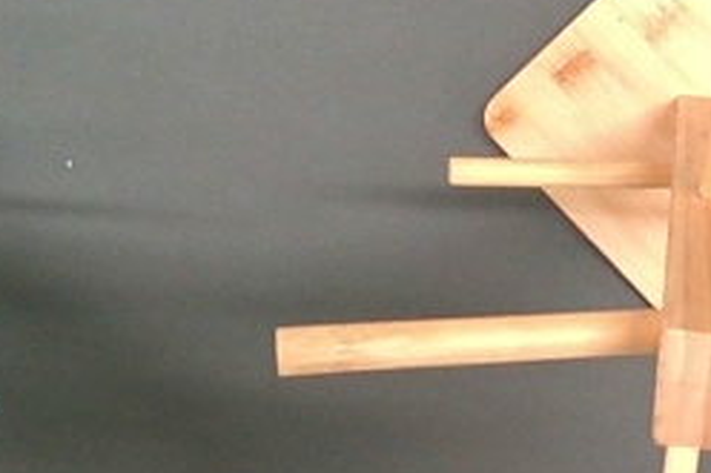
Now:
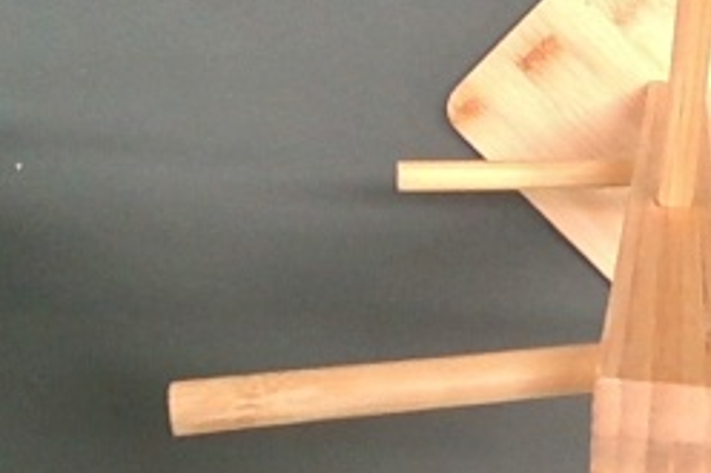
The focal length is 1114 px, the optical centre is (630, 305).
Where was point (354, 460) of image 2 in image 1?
[381, 456]
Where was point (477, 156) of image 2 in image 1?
[516, 159]
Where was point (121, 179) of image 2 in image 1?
[168, 178]
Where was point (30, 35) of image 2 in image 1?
[87, 40]
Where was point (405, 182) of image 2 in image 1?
[456, 176]
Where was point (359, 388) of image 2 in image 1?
[444, 339]
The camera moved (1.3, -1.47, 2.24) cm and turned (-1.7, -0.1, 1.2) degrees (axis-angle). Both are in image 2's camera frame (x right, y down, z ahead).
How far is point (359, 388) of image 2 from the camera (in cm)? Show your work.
Match in image 1: (444, 339)
Lens distortion: small
Corrected for the turn = (444, 339) rotated by (1.7, 0.1, -1.2) degrees = (446, 310)
Parallax in x = 446 - 359 = 87 px
Pixels from centre = 446 - 630 = -184 px
Depth = (focal length * move right - pixels from centre * move ahead) / parallax = (1114 * 1.3 - (-184) * 2.24) / 87 = (1448.2 - (-412.16)) / 87 = 1860.36 / 87 = 21.4 cm
